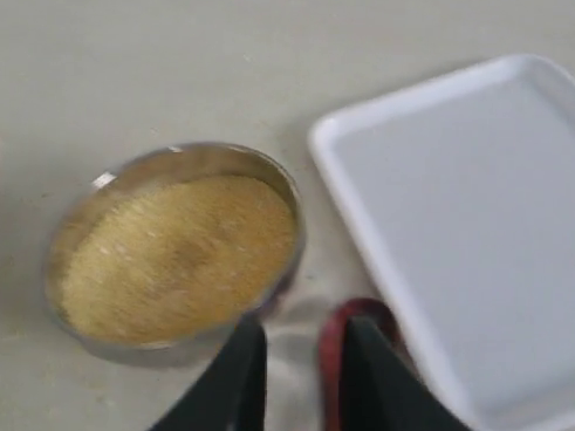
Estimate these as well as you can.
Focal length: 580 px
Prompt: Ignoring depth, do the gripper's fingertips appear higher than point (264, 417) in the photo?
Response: yes

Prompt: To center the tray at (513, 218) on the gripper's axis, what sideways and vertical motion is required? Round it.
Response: right by 13 centimetres; down by 6 centimetres

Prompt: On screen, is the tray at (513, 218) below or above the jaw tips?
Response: above

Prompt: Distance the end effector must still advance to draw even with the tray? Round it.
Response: approx. 24 centimetres

